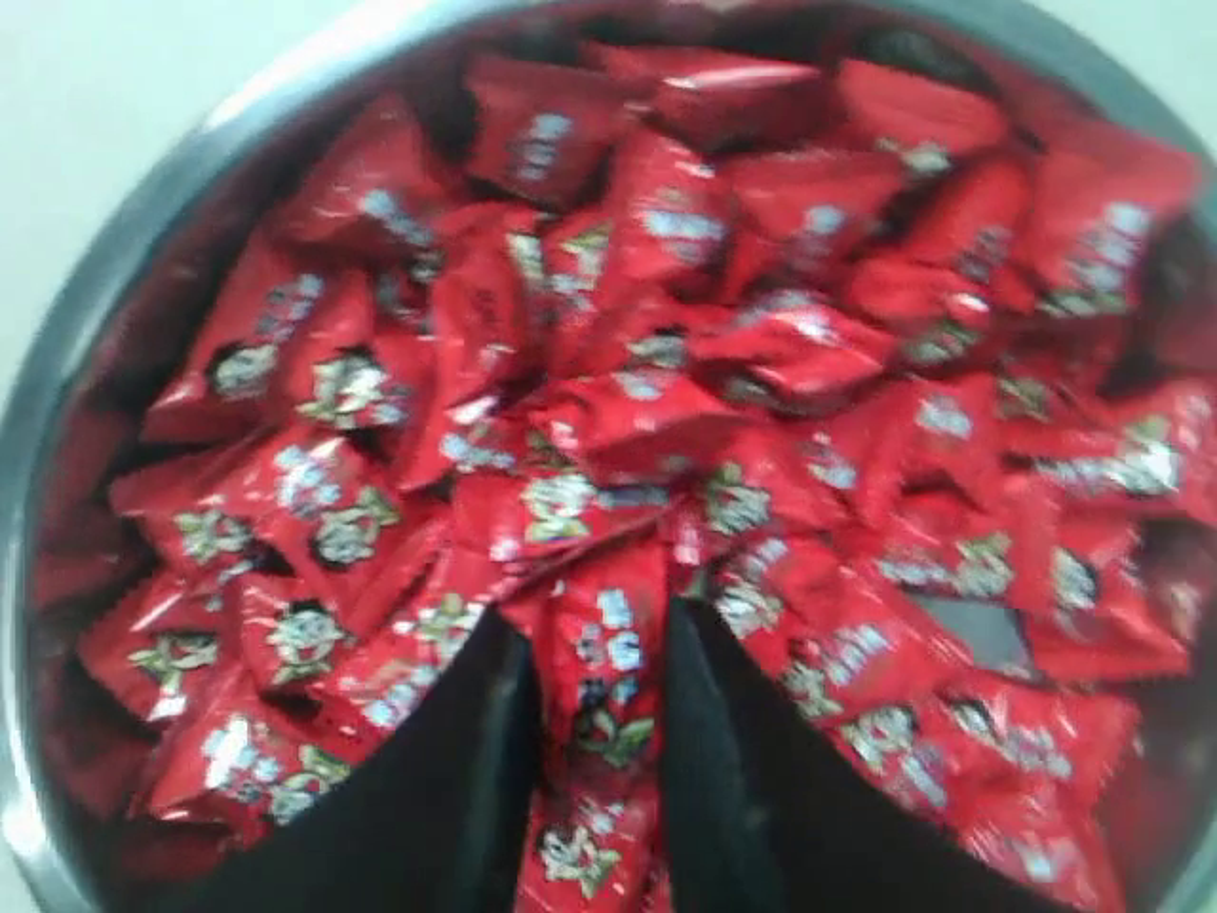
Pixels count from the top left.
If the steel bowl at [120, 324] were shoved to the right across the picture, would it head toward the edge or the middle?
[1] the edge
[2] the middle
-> [2]
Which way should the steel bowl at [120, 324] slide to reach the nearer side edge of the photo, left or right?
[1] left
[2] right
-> [1]
